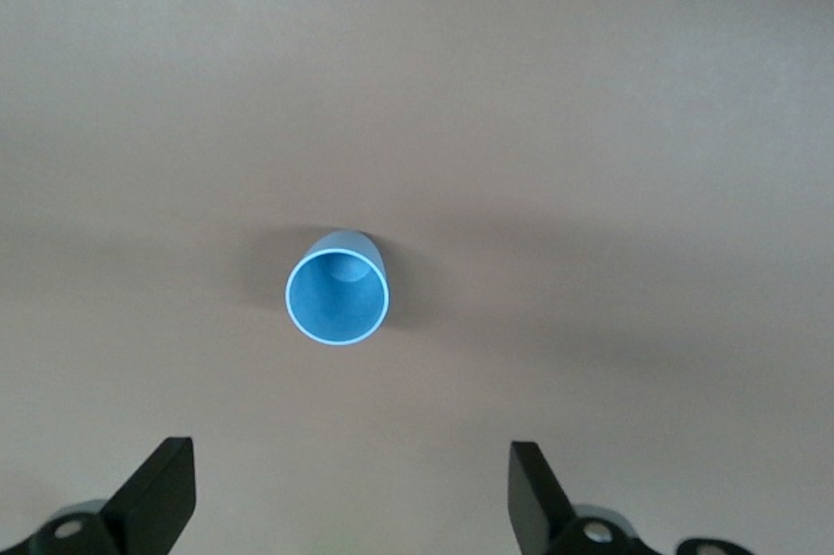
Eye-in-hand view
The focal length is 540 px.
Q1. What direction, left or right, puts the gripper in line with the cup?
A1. left

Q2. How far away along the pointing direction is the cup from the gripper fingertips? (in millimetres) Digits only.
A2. 342

